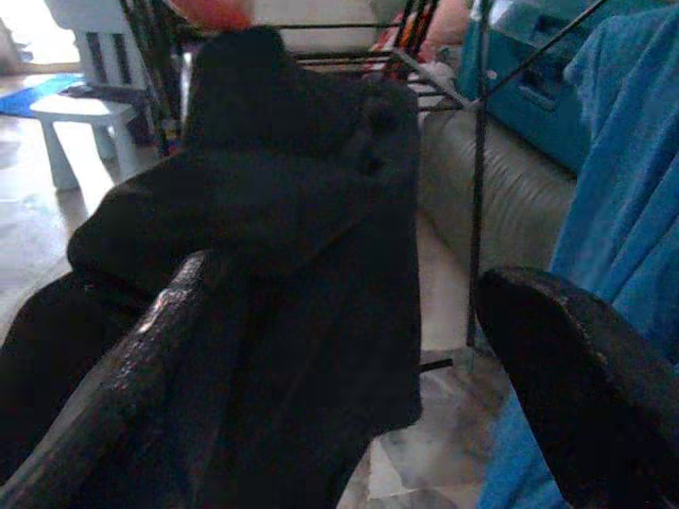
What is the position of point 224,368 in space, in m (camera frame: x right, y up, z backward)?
(-0.023, -0.022, -0.085)

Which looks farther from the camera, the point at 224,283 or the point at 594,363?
the point at 224,283

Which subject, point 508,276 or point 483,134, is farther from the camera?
point 483,134

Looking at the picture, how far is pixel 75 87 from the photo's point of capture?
128.3 cm

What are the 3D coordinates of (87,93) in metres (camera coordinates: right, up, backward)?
(-0.740, 0.473, -1.252)

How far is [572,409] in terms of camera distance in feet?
0.22

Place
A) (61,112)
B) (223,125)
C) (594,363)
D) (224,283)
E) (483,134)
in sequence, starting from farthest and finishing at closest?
(61,112), (483,134), (223,125), (224,283), (594,363)

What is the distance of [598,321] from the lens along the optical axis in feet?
0.22

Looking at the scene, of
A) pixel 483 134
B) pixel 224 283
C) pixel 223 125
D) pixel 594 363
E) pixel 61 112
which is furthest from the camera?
pixel 61 112

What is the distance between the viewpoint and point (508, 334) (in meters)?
0.09

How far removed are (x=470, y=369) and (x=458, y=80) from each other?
0.64m

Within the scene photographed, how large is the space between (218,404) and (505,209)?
812mm

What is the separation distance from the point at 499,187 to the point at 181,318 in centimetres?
83.4

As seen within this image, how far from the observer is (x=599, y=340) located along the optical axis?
0.06 meters

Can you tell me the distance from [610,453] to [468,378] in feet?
2.91

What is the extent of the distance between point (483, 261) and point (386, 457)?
427 mm

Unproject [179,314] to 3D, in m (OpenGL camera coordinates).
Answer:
(-0.026, -0.009, -0.068)

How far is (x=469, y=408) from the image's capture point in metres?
0.84

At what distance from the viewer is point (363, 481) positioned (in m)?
0.74

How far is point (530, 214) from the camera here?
0.76 m

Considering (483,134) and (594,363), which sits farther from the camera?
(483,134)

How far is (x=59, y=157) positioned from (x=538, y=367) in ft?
4.87

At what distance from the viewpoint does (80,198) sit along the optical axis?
4.238ft
